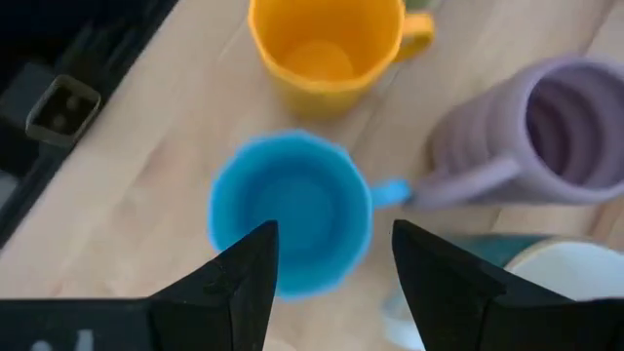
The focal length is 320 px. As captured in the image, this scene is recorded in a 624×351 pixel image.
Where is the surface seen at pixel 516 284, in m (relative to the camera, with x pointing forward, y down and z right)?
(0.063, 0.022, 0.042)

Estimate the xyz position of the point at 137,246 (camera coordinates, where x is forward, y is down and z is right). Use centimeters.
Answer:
(25.7, 5.7, -14.1)

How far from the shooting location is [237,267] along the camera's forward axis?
7.1 centimetres

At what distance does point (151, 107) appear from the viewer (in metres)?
0.267

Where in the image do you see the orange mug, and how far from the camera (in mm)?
(327, 49), 271 mm

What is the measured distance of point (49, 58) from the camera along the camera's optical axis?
26.2cm

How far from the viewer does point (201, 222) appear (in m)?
0.260

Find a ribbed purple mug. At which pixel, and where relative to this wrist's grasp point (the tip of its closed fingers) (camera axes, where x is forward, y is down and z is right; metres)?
(556,132), offset (0.115, -0.051, 0.167)

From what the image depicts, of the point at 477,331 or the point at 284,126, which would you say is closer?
the point at 477,331

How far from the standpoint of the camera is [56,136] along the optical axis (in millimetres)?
246

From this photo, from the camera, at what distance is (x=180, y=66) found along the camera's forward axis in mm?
272

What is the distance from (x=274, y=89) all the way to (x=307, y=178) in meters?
0.085

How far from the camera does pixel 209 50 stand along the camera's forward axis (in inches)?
10.80

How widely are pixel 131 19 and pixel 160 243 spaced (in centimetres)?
19.3

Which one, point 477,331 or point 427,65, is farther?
point 427,65

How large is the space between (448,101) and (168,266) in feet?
0.910

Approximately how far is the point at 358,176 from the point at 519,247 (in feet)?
0.294

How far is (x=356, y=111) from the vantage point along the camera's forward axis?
27.4 centimetres

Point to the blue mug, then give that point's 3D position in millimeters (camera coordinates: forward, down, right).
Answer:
(291,211), at (244, 26, -15)
